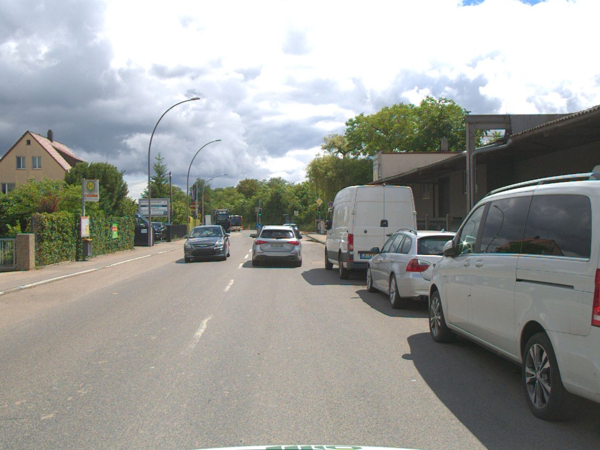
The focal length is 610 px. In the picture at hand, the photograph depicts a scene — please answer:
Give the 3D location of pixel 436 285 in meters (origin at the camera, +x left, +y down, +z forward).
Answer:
(-1.91, 0.81, 8.54)

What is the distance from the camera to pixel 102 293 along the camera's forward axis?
13669 mm

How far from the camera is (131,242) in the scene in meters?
36.3

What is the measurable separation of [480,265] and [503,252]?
0.53 m

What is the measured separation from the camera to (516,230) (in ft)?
19.0

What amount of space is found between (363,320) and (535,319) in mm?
4705

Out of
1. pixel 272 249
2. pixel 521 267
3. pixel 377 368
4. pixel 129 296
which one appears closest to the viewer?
pixel 521 267

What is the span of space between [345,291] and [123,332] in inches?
247

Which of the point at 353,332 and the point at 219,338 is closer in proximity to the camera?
the point at 219,338

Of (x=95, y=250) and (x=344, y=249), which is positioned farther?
(x=95, y=250)

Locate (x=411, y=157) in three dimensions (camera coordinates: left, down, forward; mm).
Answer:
(-11499, -6673, 63025)

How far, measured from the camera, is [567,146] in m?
25.2

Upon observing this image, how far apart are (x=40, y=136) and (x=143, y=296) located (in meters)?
62.4

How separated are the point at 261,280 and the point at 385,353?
360 inches

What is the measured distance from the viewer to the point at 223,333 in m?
8.36

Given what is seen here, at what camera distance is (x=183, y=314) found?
1011cm

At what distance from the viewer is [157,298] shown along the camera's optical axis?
12.3m

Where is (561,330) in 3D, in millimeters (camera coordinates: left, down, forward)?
(-2014, 777, 4723)

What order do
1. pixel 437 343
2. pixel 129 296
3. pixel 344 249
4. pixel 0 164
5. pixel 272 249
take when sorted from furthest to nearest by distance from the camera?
pixel 0 164 → pixel 272 249 → pixel 344 249 → pixel 129 296 → pixel 437 343

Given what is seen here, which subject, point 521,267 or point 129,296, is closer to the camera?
point 521,267

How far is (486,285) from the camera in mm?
6384

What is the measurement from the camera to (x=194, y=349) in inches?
288

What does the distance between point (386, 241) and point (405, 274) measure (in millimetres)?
5529
